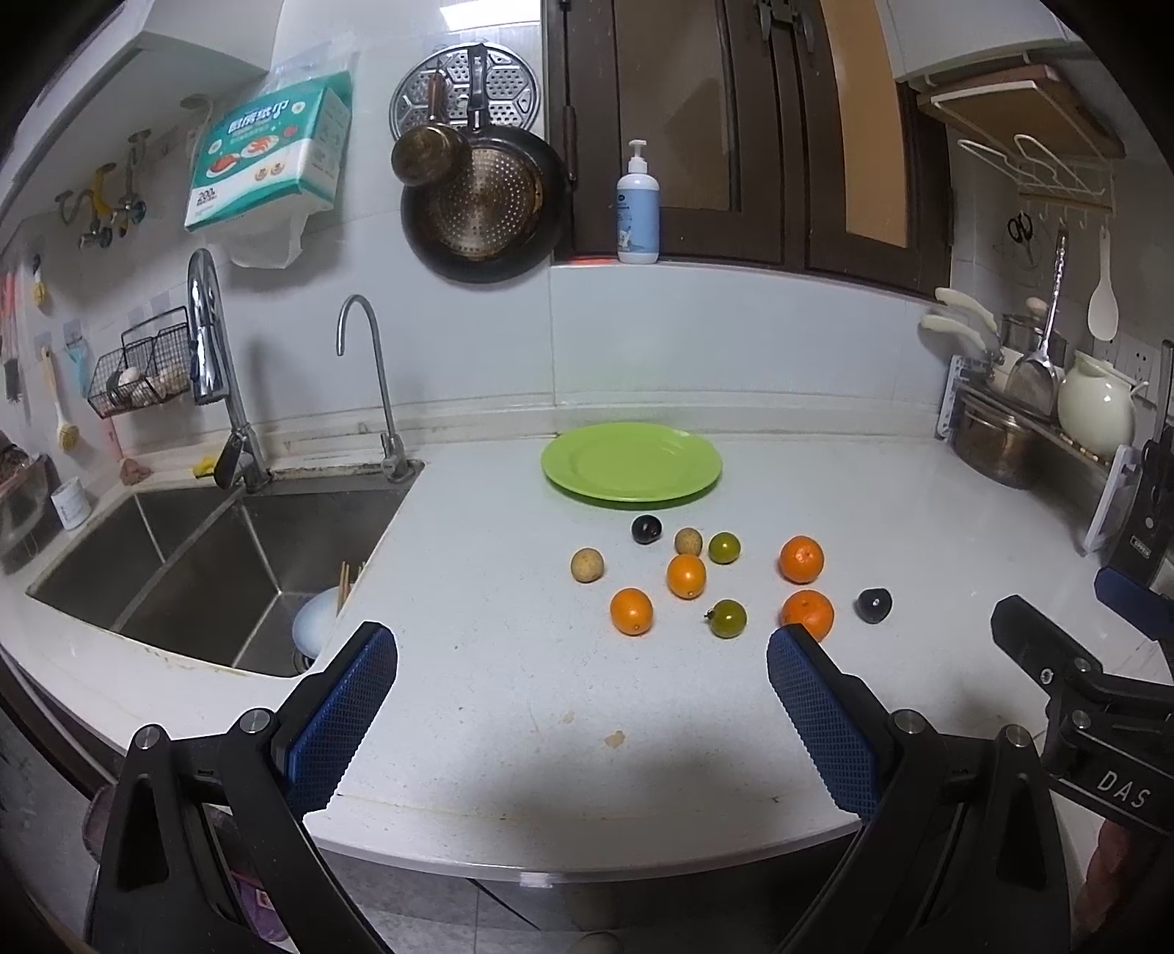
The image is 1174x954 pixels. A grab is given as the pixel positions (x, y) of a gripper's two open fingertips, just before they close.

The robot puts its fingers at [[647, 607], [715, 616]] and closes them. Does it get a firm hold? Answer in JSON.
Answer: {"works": false, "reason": "misses"}

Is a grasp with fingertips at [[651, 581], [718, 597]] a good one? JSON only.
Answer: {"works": true}

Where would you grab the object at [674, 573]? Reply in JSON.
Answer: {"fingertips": [[653, 581], [717, 589]]}

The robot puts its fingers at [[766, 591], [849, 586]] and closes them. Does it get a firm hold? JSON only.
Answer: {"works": false, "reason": "slips"}

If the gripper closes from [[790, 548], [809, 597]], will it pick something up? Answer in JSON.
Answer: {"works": true}

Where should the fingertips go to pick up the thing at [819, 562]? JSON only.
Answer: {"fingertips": [[769, 569], [825, 570]]}

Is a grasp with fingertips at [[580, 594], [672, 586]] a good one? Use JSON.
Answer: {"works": false, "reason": "misses"}

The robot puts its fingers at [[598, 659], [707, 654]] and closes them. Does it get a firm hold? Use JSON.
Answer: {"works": false, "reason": "misses"}

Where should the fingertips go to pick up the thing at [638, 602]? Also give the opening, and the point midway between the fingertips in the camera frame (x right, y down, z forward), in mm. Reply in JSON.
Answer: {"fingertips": [[596, 619], [666, 622]], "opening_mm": 52, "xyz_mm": [36, 91, 323]}

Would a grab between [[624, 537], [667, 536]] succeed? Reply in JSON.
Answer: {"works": true}

